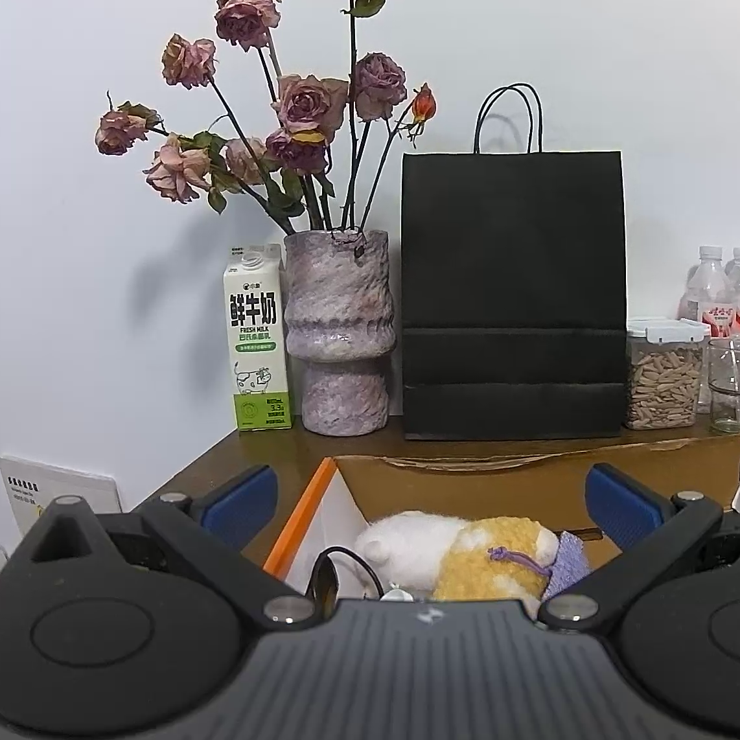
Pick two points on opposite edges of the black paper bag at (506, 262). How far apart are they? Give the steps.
True size: about 24.5 cm
Endpoints: (401, 264), (624, 260)
Apparent size = sqrt((624 - 401)^2 + (264 - 260)^2) = 223 px
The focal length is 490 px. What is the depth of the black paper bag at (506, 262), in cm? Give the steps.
Distance from the camera = focal length * true size / apparent size = 490 * 24.5 / 223 = 53.8 cm
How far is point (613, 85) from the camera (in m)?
0.56
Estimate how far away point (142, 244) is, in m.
0.66
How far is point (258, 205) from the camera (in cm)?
63.4
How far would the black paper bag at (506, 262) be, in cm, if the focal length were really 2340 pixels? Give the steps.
Distance from the camera = focal length * true size / apparent size = 2340 * 24.5 / 223 = 257.1 cm
